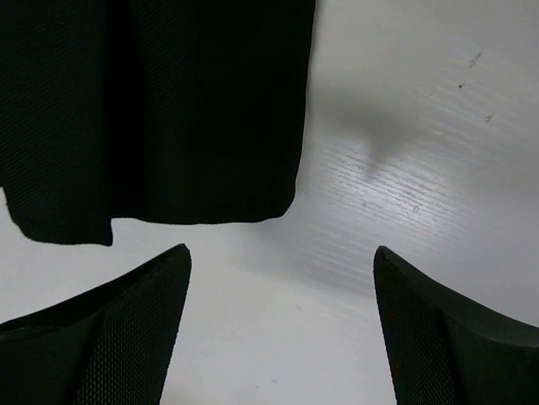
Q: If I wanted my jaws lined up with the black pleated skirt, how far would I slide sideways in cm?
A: left by 5.0
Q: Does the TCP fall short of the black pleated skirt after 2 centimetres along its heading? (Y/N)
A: Y.
